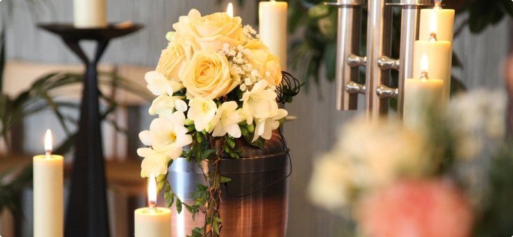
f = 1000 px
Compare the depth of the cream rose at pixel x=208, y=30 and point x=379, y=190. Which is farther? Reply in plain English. The cream rose at pixel x=208, y=30 is the farther one.
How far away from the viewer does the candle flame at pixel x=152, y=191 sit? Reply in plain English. Roughly 4.1 feet.
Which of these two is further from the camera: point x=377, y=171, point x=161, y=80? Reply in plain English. That would be point x=161, y=80.
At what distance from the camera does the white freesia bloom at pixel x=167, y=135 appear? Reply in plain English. Its depth is about 4.3 feet.
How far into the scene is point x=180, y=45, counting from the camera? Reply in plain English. About 4.4 feet.
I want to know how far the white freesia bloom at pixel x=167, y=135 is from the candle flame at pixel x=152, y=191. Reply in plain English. Around 0.3 feet, point to point.
